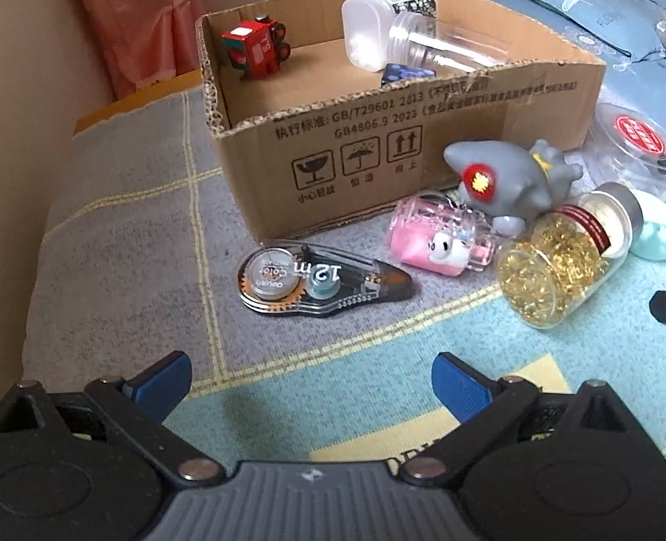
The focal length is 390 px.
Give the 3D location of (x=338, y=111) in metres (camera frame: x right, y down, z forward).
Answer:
(0.003, -0.068, 0.156)

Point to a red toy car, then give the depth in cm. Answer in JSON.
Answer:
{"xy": [254, 44], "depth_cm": 26.8}

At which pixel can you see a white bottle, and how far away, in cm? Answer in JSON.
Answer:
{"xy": [368, 29], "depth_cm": 26.5}

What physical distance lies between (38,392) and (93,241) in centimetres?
17.8

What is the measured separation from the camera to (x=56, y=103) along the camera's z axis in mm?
399

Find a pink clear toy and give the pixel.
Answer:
(441, 241)

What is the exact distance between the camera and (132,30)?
1.870ft

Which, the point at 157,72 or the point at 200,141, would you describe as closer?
the point at 200,141

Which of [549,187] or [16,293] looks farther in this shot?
[16,293]

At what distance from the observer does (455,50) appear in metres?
0.232

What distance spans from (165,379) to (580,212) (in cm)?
18.5

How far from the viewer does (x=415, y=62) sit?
9.43 inches

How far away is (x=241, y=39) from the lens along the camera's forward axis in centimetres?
25.6

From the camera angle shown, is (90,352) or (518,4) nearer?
(90,352)

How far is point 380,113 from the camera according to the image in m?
0.164

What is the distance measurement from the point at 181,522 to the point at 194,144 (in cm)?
27.8

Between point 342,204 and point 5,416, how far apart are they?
0.177 m

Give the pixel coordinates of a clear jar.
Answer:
(441,42)

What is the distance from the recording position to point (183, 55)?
2.112ft

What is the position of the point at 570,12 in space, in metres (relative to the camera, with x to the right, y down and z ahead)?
(0.632, -0.664, 0.693)

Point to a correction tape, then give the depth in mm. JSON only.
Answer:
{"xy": [316, 282], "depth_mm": 182}

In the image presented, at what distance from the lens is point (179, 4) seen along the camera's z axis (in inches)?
22.54

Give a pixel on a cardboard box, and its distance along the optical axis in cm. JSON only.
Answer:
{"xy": [368, 161], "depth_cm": 18.4}
